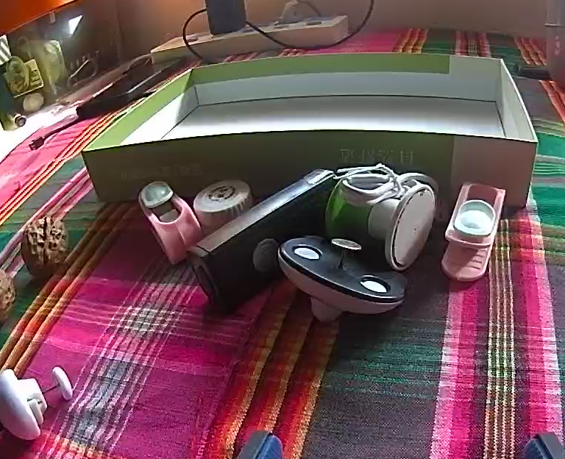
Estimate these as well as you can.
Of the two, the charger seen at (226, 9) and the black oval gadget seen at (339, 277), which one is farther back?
charger
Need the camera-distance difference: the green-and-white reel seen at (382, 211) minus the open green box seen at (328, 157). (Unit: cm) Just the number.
-5.3
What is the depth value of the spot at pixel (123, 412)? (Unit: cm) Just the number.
14.1
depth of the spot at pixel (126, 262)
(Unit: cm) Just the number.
21.3
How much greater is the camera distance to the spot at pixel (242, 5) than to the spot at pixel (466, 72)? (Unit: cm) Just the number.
26.8
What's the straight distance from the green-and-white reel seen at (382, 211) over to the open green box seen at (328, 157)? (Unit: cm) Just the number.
6.1
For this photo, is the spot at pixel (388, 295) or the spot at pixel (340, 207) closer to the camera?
spot at pixel (388, 295)
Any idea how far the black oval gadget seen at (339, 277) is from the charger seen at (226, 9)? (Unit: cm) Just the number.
51.6
